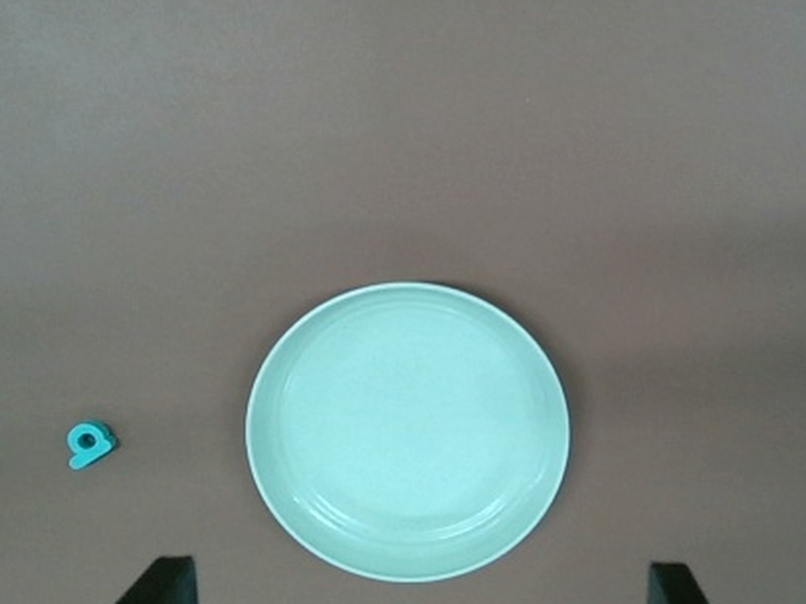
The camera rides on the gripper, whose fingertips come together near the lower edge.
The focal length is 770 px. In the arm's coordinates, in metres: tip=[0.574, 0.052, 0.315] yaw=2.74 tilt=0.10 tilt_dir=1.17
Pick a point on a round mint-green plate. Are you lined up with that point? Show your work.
Round mint-green plate: pixel (406, 414)
Spot straight below the gripper: (456, 296)
Error right in the picture ≈ -0.034 m
Error up in the picture ≈ -0.081 m
Picture right, in the arm's axes = (cos(yaw), sin(yaw)) = (cos(2.74), sin(2.74)) = (-0.920, 0.391)
Picture up, in the arm's axes = (-sin(yaw), cos(yaw)) = (-0.391, -0.920)
Move = error right × picture right + error up × picture up = -0.034 × (-0.920, 0.391) + (-0.081) × (-0.391, -0.920) = (0.063, 0.061) m
New position = tip + move = (0.574, 0.052) + (0.063, 0.061) = (0.637, 0.113) m
Distance to move = √(0.063² + 0.061²) = 0.088 m
Lined up (within 0.02 m)? 0.088 ≥ 0.02, so no
